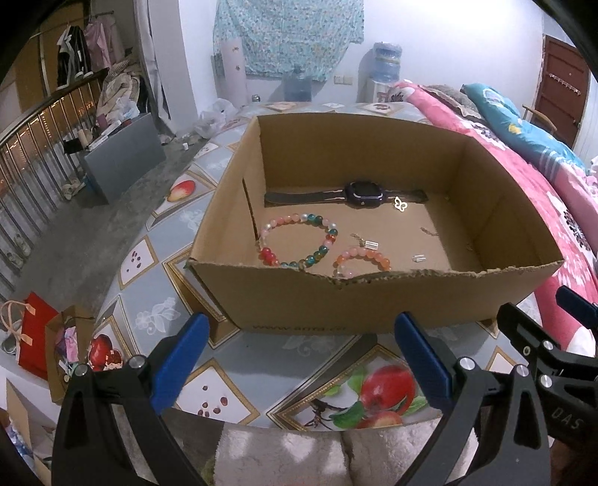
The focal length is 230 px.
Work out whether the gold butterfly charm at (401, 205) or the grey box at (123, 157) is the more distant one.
The grey box.
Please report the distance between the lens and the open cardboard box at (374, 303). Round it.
13 cm.
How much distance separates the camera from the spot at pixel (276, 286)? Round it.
12 cm.
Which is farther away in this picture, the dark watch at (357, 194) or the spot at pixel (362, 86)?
The spot at pixel (362, 86).
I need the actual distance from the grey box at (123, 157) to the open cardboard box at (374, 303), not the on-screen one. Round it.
155 cm.
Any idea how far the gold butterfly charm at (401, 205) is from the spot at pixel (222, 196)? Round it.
23 cm.
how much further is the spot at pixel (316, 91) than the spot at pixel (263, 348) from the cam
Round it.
152 cm.
